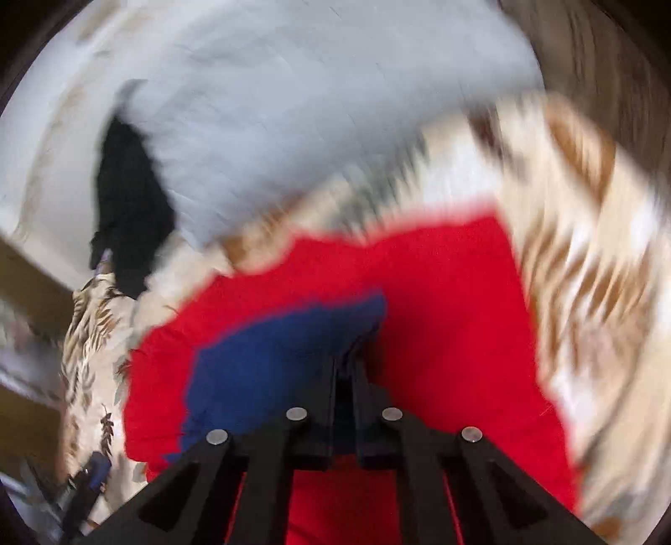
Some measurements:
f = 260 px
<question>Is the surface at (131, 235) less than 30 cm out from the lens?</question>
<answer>Nope.</answer>
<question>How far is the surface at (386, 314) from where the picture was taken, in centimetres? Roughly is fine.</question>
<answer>17 cm.</answer>
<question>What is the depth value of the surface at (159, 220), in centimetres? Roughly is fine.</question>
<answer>39 cm.</answer>
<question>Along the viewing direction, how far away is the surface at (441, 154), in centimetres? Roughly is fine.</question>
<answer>23 cm.</answer>
